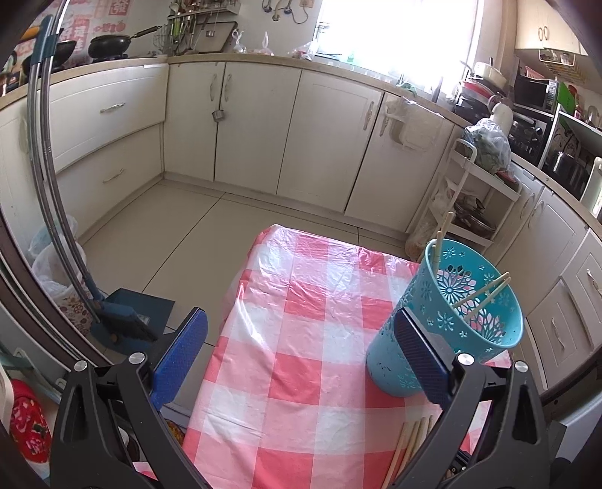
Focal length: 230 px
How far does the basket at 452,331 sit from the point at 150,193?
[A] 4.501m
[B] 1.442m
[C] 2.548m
B
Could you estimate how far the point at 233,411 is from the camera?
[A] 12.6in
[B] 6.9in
B
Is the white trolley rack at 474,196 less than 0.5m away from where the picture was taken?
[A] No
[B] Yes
A
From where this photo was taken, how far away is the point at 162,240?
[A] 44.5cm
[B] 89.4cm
B
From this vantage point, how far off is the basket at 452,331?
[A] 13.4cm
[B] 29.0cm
A
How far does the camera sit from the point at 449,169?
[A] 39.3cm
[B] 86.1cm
B
